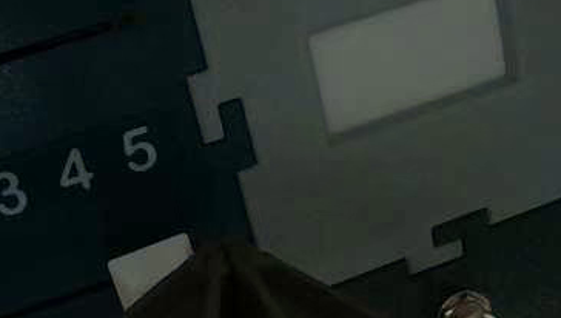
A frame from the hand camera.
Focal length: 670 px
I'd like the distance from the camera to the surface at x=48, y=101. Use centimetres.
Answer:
13.6 centimetres
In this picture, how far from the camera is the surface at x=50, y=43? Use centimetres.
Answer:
13.4 centimetres
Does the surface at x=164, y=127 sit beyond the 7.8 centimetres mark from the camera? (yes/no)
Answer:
Yes
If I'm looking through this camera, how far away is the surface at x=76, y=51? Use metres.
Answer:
0.136 metres
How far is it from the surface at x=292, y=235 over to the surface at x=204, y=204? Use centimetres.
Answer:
2.4 centimetres
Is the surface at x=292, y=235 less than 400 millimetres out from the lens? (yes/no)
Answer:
Yes
